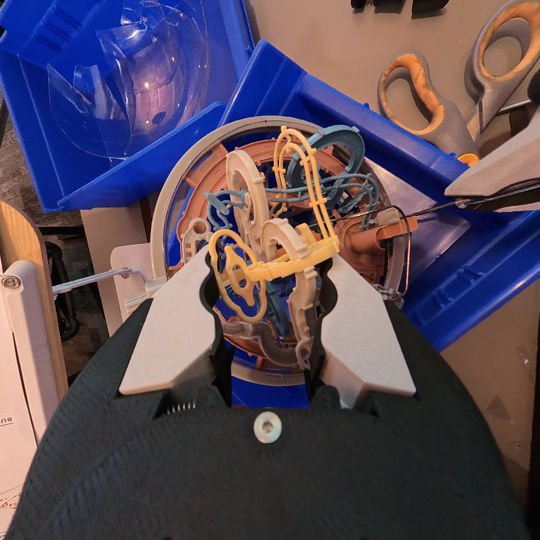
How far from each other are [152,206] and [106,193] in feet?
0.233

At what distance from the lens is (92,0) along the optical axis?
251 millimetres

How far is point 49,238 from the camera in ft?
6.062

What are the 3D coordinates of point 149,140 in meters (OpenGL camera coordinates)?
(-0.149, 0.160, -0.280)

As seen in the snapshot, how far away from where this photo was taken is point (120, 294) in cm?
40.8

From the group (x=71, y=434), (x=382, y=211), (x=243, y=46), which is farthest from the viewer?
(x=243, y=46)

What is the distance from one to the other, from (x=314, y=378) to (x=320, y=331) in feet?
0.060

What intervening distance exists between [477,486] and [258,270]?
8.5 cm

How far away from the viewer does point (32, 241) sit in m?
0.205

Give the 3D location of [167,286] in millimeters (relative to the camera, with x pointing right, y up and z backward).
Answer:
(-44, -7, -97)

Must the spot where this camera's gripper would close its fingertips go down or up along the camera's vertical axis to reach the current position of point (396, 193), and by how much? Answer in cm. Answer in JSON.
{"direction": "up", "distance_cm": 5.9}

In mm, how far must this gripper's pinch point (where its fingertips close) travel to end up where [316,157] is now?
93

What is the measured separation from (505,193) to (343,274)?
11.0cm

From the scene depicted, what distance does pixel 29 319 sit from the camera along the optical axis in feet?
0.655

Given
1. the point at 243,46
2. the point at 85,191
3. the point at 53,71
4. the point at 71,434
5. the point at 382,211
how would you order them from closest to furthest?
the point at 71,434, the point at 382,211, the point at 243,46, the point at 85,191, the point at 53,71

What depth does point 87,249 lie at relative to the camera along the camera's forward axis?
1.683 metres

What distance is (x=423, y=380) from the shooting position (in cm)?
6.2

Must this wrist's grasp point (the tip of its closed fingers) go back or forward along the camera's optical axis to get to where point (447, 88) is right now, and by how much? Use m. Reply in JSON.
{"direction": "forward", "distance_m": 0.042}

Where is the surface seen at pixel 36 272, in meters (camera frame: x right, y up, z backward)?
(-0.215, -0.003, -0.208)

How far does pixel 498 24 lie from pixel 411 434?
29.0 cm

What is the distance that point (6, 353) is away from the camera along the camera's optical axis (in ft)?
0.650

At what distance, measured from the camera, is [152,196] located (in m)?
0.346

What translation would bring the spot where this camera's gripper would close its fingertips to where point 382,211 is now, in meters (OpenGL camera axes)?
(0.088, 0.030, -0.027)

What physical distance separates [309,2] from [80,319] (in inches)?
96.28

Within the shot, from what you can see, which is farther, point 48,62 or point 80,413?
point 48,62

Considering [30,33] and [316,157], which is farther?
[30,33]

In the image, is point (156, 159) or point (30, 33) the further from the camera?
point (30, 33)
